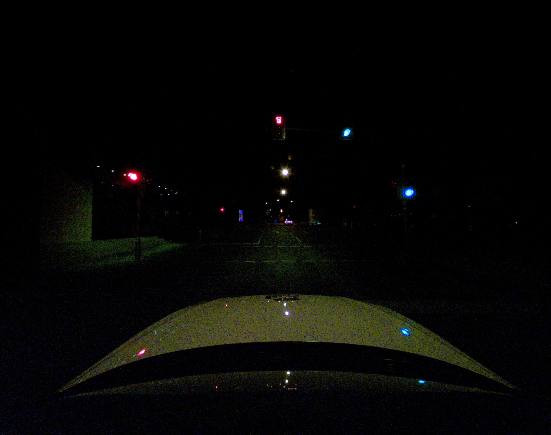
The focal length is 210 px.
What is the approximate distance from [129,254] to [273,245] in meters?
6.64

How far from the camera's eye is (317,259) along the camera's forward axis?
748 cm

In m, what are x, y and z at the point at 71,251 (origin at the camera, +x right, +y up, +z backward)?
(-6.67, -1.12, -6.62)

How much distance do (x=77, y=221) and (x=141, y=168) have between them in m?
3.39

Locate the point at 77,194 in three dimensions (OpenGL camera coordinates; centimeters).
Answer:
(-671, 71, -686)

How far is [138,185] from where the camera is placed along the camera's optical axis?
7.62 metres

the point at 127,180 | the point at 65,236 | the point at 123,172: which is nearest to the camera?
the point at 65,236

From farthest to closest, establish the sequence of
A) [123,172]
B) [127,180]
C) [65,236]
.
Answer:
[127,180] → [123,172] → [65,236]

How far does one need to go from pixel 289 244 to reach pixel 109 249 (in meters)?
8.37

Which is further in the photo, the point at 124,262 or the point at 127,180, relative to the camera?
the point at 127,180

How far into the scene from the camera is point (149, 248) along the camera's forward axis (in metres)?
10.3

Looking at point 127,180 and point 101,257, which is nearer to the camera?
point 101,257

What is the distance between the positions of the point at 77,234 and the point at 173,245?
4763 millimetres

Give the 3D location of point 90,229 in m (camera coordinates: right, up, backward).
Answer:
(-6.67, -0.47, -7.29)

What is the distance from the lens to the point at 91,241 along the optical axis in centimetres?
730

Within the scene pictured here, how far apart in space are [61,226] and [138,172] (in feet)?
9.34

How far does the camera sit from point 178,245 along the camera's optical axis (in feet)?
38.0

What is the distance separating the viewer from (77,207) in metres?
6.83

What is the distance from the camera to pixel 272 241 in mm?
13831

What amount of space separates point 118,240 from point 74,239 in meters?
1.86

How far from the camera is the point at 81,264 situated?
6675 millimetres

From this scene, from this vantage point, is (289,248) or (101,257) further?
(289,248)

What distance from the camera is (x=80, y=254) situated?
6.88m
